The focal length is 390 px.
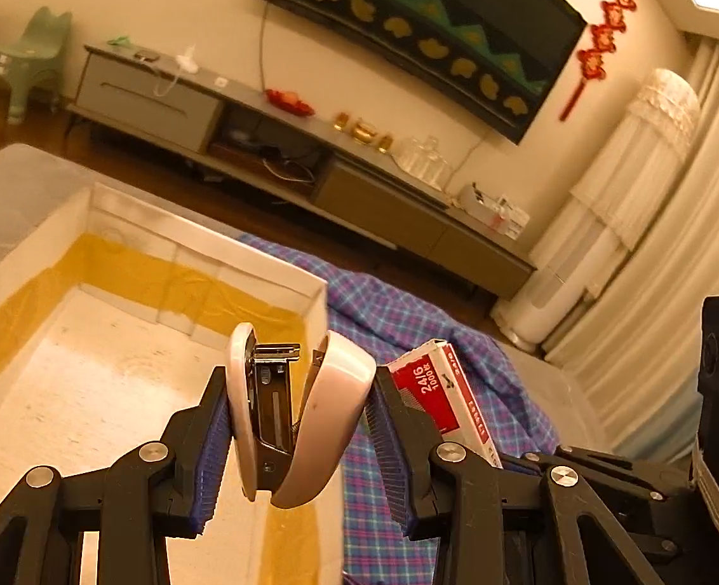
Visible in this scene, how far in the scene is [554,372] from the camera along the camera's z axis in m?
0.821

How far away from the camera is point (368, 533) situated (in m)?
0.298

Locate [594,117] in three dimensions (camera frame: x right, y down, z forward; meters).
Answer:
(1.382, -0.949, 1.788)

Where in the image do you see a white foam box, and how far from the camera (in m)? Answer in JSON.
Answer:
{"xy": [202, 243], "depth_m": 0.300}

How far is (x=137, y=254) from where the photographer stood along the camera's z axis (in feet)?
0.982

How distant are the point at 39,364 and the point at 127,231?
0.137 meters

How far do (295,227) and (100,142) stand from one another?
0.985 metres

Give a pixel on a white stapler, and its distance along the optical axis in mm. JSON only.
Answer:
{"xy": [330, 426], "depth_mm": 104}

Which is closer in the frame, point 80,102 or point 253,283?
point 253,283

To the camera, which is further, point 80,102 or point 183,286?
point 80,102

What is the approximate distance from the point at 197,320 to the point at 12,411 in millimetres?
189

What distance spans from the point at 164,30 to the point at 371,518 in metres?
1.855

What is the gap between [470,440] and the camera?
0.131 meters

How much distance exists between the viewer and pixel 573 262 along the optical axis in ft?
5.910

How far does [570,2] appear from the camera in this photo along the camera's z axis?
1.350 meters

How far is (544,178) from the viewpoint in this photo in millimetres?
1980

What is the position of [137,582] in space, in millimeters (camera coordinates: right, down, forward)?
(-32, 46, 41)

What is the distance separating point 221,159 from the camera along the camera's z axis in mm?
1412
